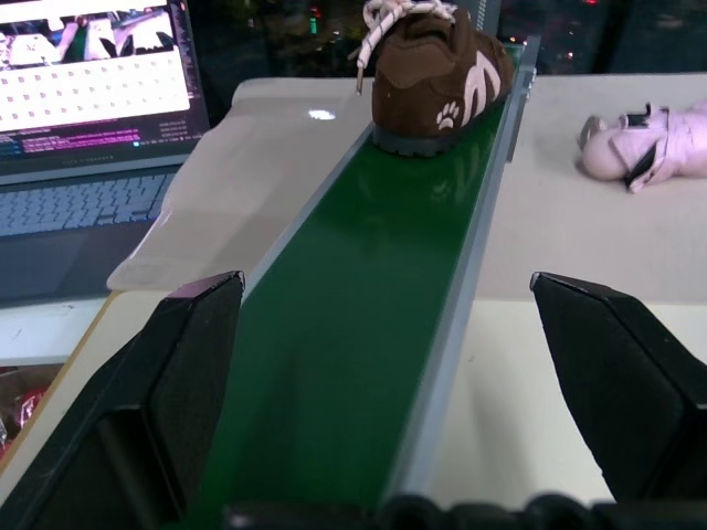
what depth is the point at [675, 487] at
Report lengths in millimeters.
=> 64 mm
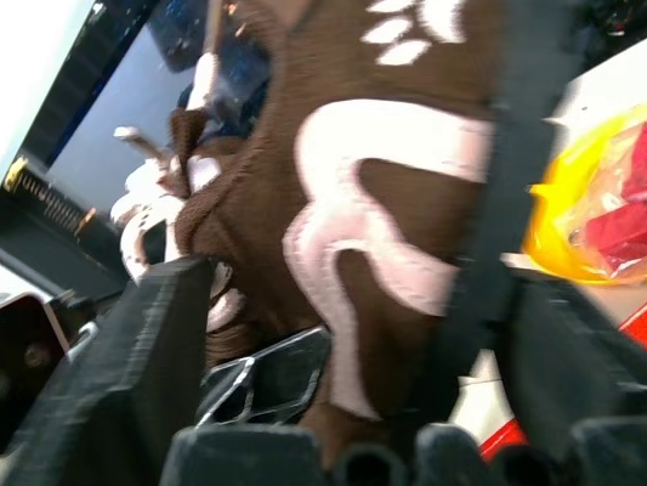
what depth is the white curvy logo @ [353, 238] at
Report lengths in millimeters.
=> 98 mm
